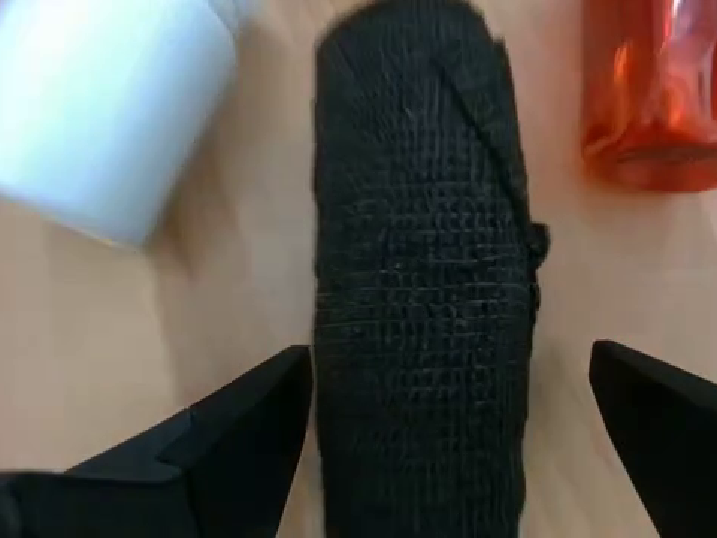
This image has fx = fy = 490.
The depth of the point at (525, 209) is 8.7 centimeters.
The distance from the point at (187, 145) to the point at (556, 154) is 8.9 centimeters.
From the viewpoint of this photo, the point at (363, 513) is 7.7 centimeters away.
